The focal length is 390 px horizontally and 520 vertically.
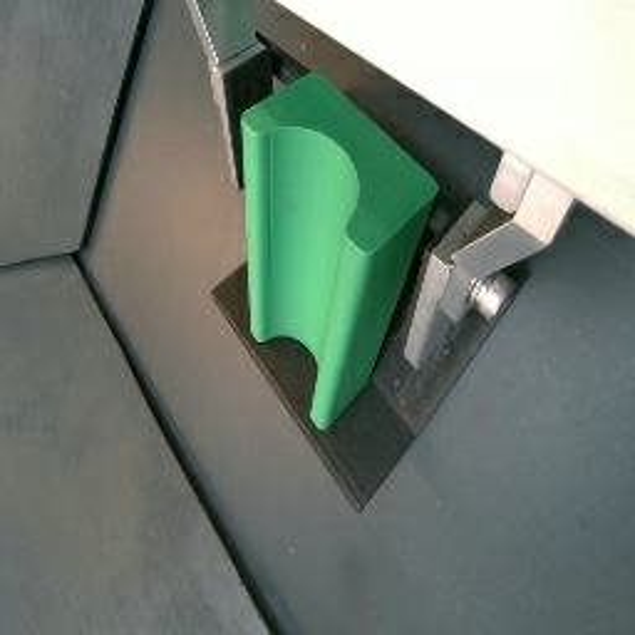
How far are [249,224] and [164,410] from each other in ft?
0.661

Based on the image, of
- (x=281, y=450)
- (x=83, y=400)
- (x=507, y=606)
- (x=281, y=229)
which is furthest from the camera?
(x=83, y=400)

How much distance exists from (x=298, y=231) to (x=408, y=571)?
0.150m

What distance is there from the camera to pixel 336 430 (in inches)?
7.58

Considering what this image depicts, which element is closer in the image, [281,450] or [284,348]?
[284,348]

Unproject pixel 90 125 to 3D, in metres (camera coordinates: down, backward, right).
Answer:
(-0.116, -0.310, -0.177)

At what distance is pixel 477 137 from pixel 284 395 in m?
0.130

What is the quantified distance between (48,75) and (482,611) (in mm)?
392

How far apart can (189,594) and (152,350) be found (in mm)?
140

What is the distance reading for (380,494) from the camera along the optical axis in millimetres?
214

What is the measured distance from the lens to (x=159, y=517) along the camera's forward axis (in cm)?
27.9

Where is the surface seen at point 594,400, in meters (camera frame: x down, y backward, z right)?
(0.026, -0.158, 0.117)

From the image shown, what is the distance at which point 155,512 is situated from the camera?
0.280 metres

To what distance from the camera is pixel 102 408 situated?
1.016 feet

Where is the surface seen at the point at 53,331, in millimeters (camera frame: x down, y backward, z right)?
(9, -336, -225)

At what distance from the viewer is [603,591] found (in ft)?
0.529

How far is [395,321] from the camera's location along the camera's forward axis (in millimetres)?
194

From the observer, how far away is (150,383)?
0.320 m

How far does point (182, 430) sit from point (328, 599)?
0.144m

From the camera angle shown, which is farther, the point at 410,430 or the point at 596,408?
the point at 410,430

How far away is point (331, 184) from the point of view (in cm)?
13.6

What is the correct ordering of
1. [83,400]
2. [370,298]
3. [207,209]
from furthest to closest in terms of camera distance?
[83,400] > [207,209] > [370,298]

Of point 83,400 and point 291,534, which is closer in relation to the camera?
point 291,534
